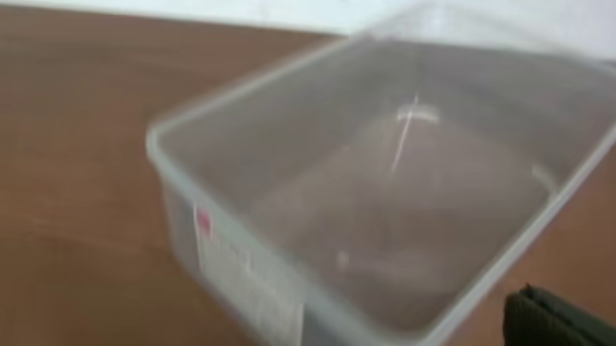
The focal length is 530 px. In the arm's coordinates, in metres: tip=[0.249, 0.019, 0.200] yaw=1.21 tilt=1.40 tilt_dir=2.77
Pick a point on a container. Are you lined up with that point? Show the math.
Container: at (369, 174)
Where the gripper would land if it went straight down: below the image
Gap right in the image ≈ 0.110 m
Gap up in the image ≈ 0.273 m
Image right, in the arm's axes = (cos(yaw), sin(yaw)) = (cos(1.21), sin(1.21)) = (0.353, 0.936)
Image up, in the arm's axes = (-sin(yaw), cos(yaw)) = (-0.936, 0.353)
Move = gap right · image right + gap up · image up = 0.110 · (0.353, 0.936) + 0.273 · (-0.936, 0.353) = (-0.217, 0.199) m
Goal = tip + move = (0.249, 0.019) + (-0.217, 0.199) = (0.032, 0.218) m
Distance to move = √((-0.217)² + 0.199²) = 0.294 m
Lined up (within 0.02 m)? 0.294 ≥ 0.02, so no
